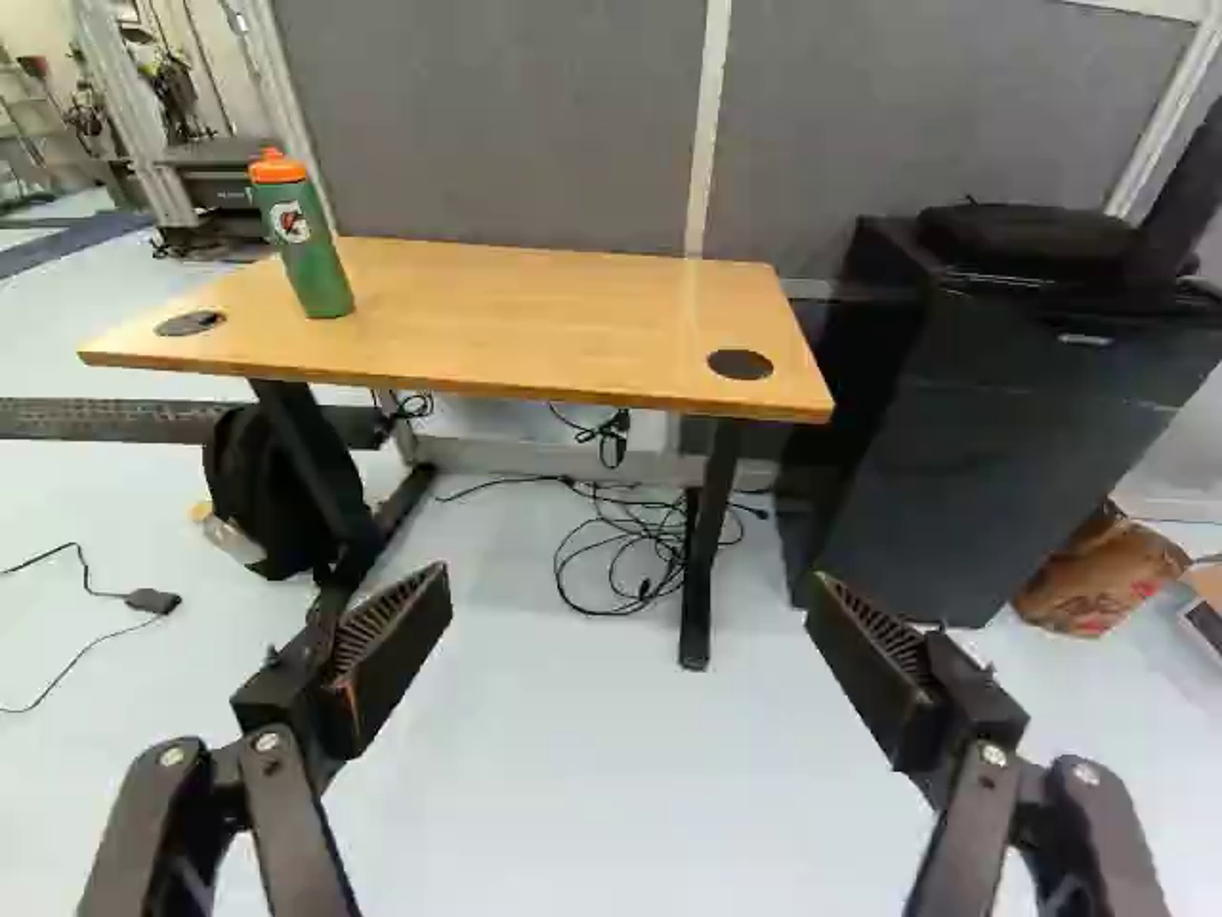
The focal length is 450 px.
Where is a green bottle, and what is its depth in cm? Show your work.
Location: (308, 251)
Edges: (275, 246), (327, 223)
Span in the image = sqrt((327 - 275)**2 + (246 - 223)**2) = 57 px
Actual span ~ 8.2 cm
Distance = focal length * actual span / span in the image = 450 * 8.2 / 57 = 64.7 cm
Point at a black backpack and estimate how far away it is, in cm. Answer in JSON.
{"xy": [273, 488], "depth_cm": 103.9}
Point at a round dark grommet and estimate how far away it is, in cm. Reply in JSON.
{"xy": [188, 321], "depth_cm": 69.2}
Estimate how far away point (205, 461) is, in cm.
101.7
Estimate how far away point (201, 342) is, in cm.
64.6
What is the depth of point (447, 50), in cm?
86.2
